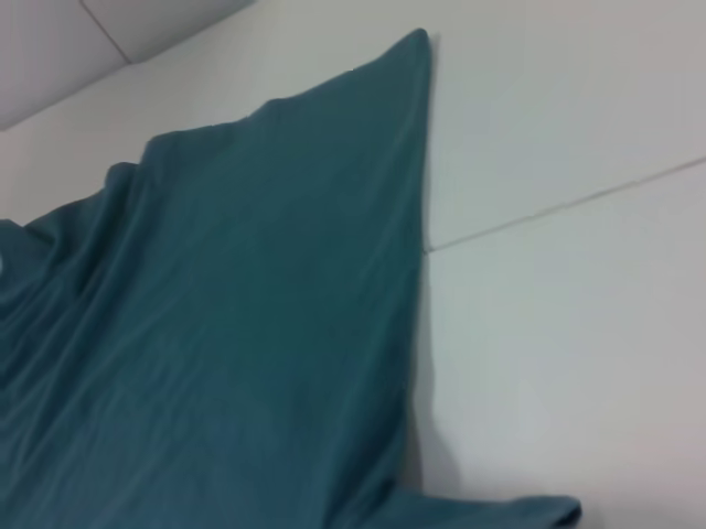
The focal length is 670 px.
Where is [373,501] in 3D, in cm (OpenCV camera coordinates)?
(0.6, 10.4, 29.9)

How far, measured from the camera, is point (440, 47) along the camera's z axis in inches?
22.14

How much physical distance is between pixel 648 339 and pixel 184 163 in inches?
18.13

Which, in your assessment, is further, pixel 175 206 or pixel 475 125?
pixel 175 206

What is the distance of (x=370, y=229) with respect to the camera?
1.447 ft

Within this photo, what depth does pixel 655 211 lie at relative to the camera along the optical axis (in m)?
0.338

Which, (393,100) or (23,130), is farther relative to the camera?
(23,130)

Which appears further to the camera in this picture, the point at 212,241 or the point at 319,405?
the point at 212,241

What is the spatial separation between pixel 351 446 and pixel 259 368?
98 mm

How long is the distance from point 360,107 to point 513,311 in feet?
0.916

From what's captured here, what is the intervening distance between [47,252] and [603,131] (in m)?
0.503

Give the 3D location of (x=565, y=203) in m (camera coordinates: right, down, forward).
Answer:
(0.114, -0.036, 0.372)

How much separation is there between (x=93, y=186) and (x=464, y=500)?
1.931ft

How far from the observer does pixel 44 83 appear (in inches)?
39.25

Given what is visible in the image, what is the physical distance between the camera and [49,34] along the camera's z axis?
93.7 centimetres

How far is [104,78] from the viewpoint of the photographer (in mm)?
976

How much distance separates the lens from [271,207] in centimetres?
52.0

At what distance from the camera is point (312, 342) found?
39.5 centimetres

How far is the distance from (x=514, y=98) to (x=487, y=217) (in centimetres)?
11.4

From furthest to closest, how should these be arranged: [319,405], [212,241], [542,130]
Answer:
[212,241], [542,130], [319,405]

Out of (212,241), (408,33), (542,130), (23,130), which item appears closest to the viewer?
(542,130)

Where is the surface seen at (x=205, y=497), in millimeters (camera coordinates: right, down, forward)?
(-80, 121, 352)

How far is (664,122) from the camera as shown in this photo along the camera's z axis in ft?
1.236
